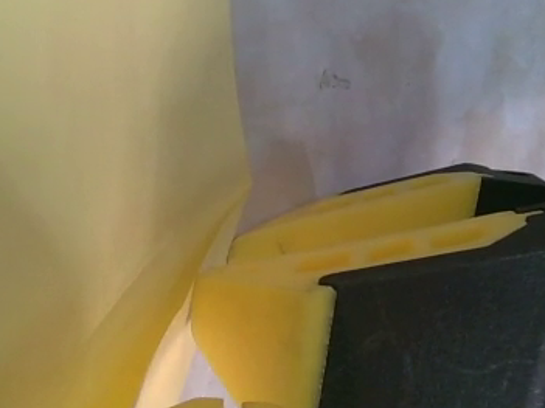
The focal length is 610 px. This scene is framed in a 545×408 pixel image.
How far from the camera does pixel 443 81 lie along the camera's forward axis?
204mm

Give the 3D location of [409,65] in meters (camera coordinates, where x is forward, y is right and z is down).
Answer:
(0.189, 0.041, -0.042)

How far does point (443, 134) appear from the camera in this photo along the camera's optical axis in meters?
0.209

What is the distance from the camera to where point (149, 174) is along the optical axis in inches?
5.13

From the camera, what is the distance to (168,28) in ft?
0.418

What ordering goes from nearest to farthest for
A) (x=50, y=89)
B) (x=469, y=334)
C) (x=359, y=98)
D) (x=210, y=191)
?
(x=469, y=334) < (x=50, y=89) < (x=210, y=191) < (x=359, y=98)

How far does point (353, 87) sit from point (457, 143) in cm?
6.1

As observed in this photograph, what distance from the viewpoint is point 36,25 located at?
0.108 m

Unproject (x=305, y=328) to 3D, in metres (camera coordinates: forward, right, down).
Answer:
(0.090, 0.005, 0.018)

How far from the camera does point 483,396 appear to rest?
0.299 feet

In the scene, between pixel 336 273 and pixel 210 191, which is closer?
pixel 336 273

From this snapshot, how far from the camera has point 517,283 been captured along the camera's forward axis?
0.091 m

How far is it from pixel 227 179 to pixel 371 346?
67 mm

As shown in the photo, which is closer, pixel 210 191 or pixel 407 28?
pixel 210 191

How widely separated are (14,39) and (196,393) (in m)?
0.093

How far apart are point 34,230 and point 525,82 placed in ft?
0.660

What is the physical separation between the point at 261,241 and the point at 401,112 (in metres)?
0.071

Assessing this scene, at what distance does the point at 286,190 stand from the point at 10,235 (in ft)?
0.240

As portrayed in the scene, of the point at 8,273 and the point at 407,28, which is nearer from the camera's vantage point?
the point at 8,273

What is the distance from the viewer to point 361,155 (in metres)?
0.180

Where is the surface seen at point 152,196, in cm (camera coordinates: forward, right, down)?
(13.2, -2.6, -0.2)

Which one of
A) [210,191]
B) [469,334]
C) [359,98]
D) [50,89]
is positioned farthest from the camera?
[359,98]

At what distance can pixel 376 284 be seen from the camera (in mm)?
90
